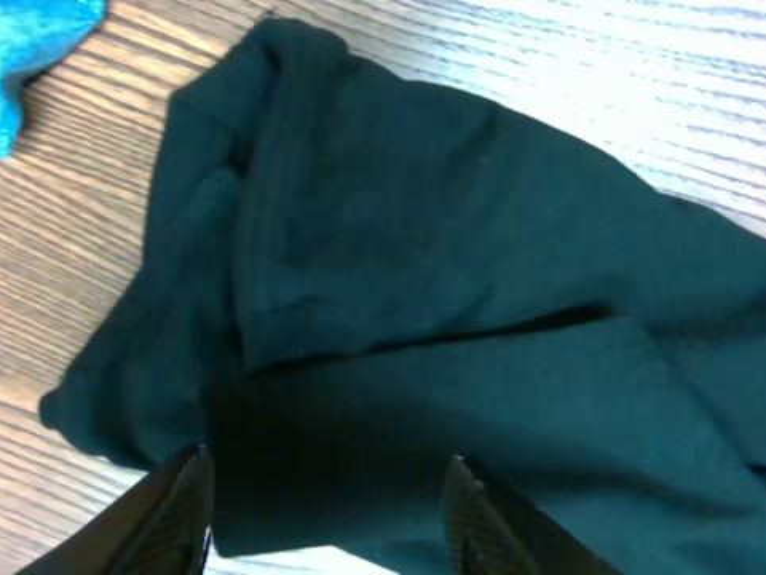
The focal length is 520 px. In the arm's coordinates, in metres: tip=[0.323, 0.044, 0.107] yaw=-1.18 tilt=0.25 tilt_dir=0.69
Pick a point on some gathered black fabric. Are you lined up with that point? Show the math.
Gathered black fabric: pixel (423, 293)
Going straight down, the gripper lands at: (350, 321)
Error right in the picture ≈ 0.027 m
Error up in the picture ≈ 0.011 m
Picture right, in the arm's axes = (cos(yaw), sin(yaw)) = (cos(-1.18), sin(-1.18)) = (0.381, -0.925)
Picture up, in the arm's axes = (-sin(yaw), cos(yaw)) = (0.925, 0.381)
Move = error right × picture right + error up × picture up = 0.027 × (0.381, -0.925) + 0.011 × (0.925, 0.381) = (0.020, -0.021) m
New position = tip + move = (0.323, 0.044) + (0.020, -0.021) = (0.343, 0.023) m
Length of the move = √(0.020² + (-0.021)²) = 0.029 m
Lined up (within 0.02 m)? 0.029 ≥ 0.02, so no
